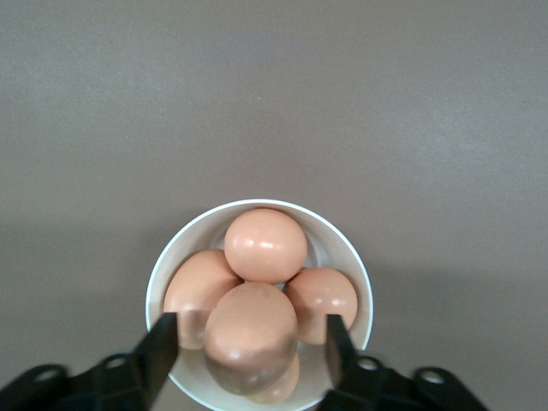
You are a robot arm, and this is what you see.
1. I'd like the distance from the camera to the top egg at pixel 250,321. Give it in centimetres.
14.5 cm
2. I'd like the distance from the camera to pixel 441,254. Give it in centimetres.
21.9 cm
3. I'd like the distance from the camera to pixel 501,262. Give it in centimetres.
22.1 cm
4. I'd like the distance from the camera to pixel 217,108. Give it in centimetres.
20.9 cm
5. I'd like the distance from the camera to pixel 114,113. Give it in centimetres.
20.8 cm
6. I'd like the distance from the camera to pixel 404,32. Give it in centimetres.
20.9 cm
